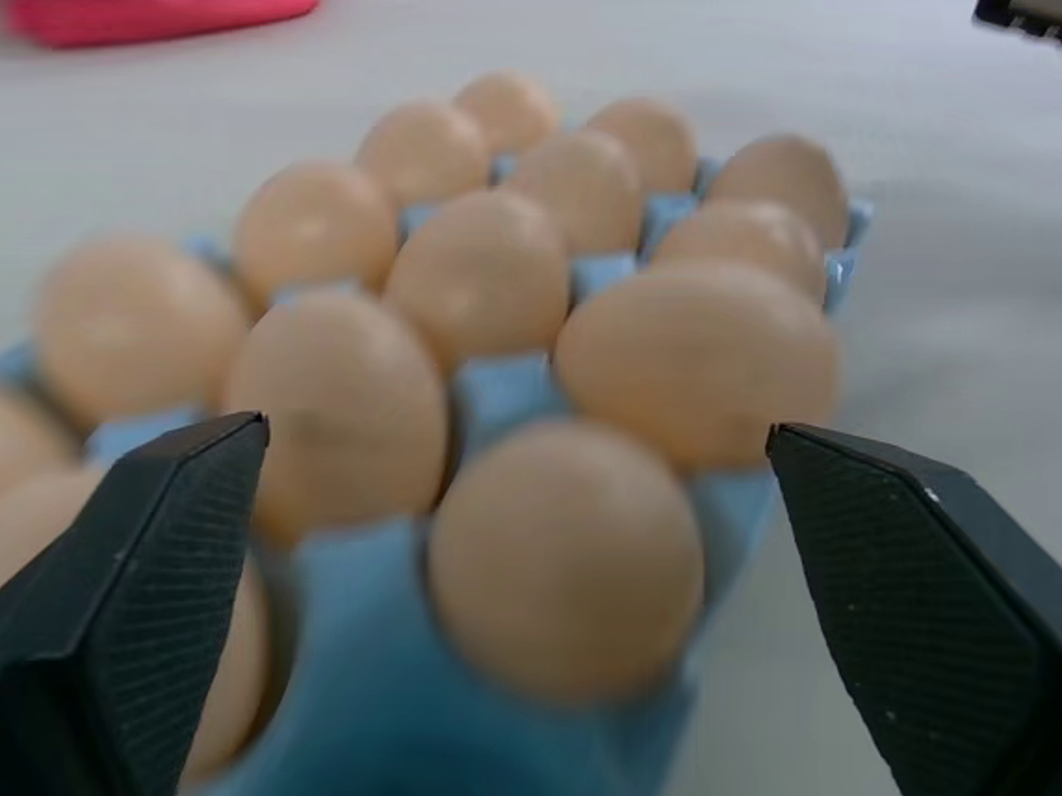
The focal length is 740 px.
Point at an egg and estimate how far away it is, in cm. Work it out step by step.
Position in the image: (565, 552)
Edge pixels: (427, 563), (702, 563)
Apparent span = 702 - 427 = 275 px
Physical span ~ 3.9 cm
Depth = focal length * physical span / apparent span = 740 * 3.9 / 275 = 10.5 cm
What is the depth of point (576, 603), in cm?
9.6
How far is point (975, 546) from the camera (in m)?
0.064
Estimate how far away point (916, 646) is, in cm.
6.9
